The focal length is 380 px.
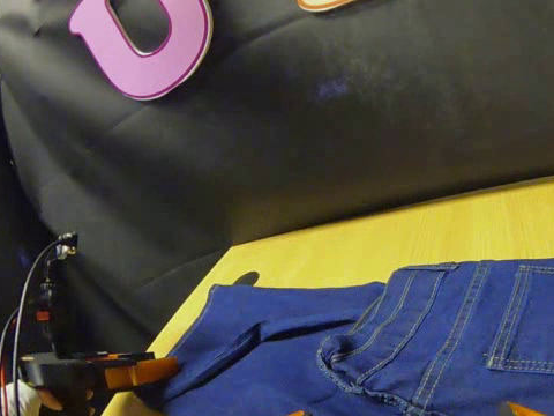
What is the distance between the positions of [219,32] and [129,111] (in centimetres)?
22.9

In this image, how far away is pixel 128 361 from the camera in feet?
1.25

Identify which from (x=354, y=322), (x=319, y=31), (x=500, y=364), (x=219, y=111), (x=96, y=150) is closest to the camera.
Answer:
(x=500, y=364)

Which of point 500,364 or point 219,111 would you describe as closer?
point 500,364

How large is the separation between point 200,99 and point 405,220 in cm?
36.5

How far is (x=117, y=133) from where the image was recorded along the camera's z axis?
24.94 inches

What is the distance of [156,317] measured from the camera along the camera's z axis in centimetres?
91.6

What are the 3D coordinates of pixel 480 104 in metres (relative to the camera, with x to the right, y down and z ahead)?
(0.231, -0.151, 0.380)

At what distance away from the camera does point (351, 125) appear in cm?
46.8

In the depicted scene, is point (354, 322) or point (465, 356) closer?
point (465, 356)

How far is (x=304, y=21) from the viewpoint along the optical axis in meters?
0.41

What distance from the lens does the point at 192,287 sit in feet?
2.59

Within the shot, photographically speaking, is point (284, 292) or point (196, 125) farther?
point (196, 125)

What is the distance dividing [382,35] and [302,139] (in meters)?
0.19

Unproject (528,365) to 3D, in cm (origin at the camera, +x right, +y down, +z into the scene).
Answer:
(15.4, 11.4, 17.3)

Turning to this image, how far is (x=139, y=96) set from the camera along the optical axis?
0.56 metres

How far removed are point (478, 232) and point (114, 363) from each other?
0.46m

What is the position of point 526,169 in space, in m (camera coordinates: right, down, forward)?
(0.314, -0.068, 0.395)

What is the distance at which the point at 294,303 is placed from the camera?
1.398 ft

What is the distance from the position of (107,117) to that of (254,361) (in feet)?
1.77

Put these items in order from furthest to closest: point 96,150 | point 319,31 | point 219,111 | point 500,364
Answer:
point 96,150 → point 219,111 → point 319,31 → point 500,364

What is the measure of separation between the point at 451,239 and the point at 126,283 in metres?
0.78

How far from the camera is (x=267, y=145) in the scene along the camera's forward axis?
53.3 centimetres
